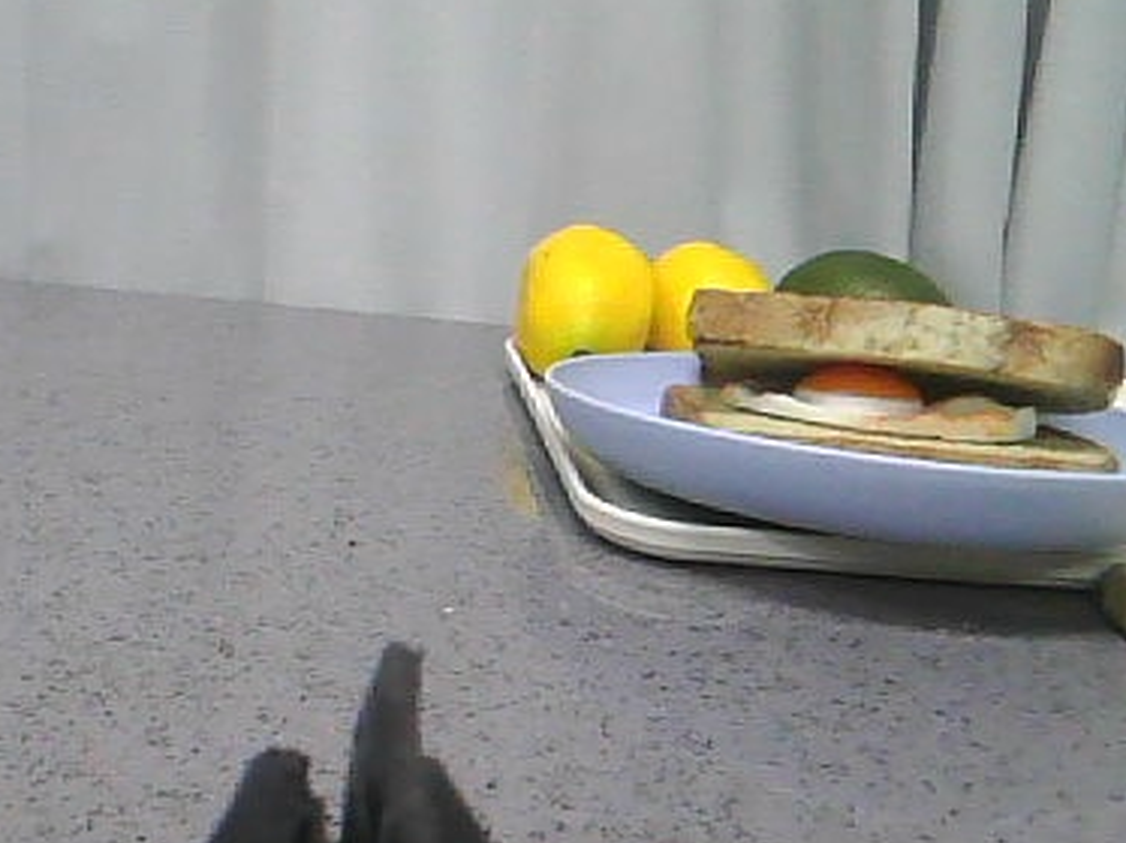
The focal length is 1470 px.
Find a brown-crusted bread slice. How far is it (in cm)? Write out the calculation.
Location: (904, 341)
Endpoints: (689, 329), (1123, 370)
Size in pixels = √((1123 − 689)² + (370 − 329)²) = 436 px
True size ≈ 13.9 cm
Depth = focal length × true size ÷ size in pixels = 1470 × 13.9 ÷ 436 = 46.9 cm
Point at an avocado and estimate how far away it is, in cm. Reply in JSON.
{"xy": [856, 275], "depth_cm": 66.0}
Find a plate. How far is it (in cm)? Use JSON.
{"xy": [844, 468], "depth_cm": 41.7}
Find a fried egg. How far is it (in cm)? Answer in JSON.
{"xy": [862, 383], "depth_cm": 50.0}
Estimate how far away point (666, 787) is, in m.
0.33
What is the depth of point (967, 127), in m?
0.75
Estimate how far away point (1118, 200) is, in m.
0.78
